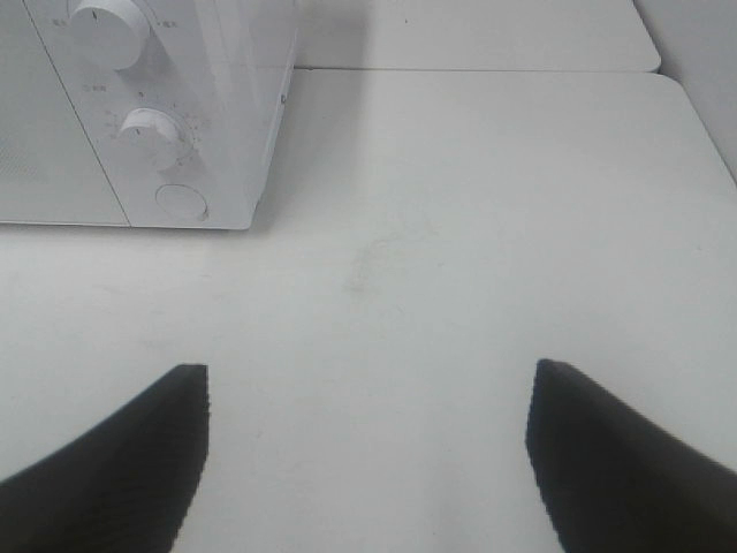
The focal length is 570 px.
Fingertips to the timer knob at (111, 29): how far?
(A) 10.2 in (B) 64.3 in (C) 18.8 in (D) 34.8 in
(A)
